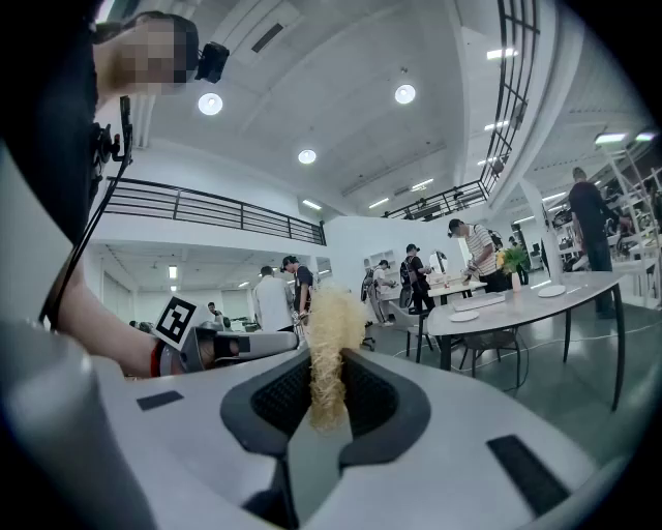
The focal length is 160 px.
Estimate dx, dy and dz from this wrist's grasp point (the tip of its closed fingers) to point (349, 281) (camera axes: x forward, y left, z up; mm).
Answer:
(4644, -577, -316)

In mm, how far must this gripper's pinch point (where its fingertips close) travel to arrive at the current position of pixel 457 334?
706

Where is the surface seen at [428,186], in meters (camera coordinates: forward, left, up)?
(5.359, -4.016, 3.363)

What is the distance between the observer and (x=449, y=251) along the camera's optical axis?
3472 millimetres

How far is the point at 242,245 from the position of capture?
323.4 cm

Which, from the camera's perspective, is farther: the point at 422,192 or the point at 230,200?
the point at 422,192

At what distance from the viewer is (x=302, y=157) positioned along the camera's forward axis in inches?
153.73

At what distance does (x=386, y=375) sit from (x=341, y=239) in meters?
5.217

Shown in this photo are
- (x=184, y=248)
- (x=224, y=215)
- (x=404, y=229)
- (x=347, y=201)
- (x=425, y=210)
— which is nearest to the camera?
(x=184, y=248)

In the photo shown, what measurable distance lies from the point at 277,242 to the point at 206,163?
2910 mm

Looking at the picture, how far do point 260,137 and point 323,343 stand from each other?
5.011 metres

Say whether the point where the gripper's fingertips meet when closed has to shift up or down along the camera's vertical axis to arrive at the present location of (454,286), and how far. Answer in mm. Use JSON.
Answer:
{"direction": "down", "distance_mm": 170}

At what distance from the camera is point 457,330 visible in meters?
0.520

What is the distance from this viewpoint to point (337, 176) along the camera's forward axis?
549.0 cm

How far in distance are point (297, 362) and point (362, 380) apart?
1.52 inches

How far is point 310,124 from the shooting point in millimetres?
3245

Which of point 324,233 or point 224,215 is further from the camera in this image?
point 324,233

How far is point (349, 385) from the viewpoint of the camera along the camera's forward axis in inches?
3.51

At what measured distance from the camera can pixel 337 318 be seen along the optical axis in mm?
108

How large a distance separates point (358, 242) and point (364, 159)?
309.7cm

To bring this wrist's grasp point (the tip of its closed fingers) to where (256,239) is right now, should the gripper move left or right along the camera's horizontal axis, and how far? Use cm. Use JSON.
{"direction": "left", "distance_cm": 178.6}

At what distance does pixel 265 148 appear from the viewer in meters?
3.557

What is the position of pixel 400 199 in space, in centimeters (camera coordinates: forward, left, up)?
(597.9, -297.5, 295.3)

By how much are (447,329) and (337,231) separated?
4.995m

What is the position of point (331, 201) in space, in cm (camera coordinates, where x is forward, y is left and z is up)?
(620.8, -4.3, 281.9)

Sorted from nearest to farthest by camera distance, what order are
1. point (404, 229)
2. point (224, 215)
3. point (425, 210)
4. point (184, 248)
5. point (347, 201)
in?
point (184, 248), point (224, 215), point (404, 229), point (425, 210), point (347, 201)

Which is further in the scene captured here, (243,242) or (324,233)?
(324,233)
